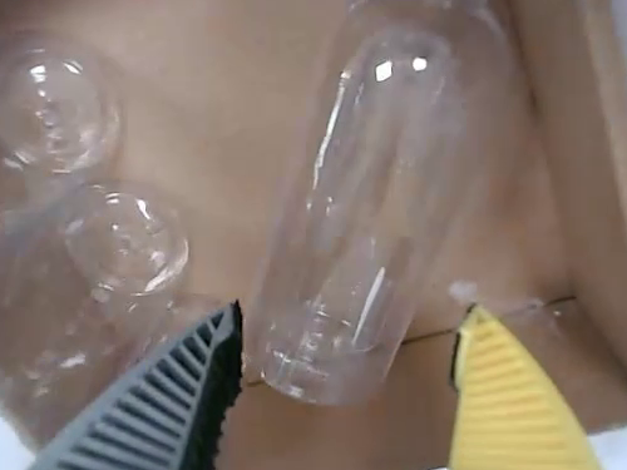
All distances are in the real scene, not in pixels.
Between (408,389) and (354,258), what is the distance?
1.57 inches

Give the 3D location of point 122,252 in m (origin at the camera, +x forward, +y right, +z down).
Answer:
(0.167, -0.057, 0.005)

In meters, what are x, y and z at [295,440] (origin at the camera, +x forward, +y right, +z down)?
(0.159, -0.005, 0.058)

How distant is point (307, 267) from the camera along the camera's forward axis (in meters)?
0.17

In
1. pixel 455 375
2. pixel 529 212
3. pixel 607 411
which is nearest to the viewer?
pixel 455 375

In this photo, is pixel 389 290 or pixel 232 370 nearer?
pixel 232 370

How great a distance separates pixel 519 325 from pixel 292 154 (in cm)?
8.2

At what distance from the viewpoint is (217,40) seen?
15.1 cm

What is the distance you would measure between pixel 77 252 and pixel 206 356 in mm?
75

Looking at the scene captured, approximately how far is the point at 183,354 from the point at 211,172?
68 millimetres

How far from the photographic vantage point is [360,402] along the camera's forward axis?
0.537 ft

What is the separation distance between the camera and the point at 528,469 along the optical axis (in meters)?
0.09

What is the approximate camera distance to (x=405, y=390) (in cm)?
16.2

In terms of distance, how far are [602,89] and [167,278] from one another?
0.12m

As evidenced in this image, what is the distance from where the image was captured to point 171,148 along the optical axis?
0.16 m

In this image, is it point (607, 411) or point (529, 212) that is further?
point (529, 212)

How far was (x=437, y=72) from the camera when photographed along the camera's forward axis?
14.6 centimetres

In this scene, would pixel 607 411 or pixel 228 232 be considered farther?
pixel 228 232

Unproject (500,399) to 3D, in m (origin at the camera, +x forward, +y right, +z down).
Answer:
(0.101, 0.033, 0.029)

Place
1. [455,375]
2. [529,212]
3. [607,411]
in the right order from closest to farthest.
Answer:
[455,375]
[607,411]
[529,212]

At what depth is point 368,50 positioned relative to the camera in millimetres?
147

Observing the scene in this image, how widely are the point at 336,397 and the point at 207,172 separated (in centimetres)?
7.7

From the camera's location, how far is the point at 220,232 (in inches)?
6.68
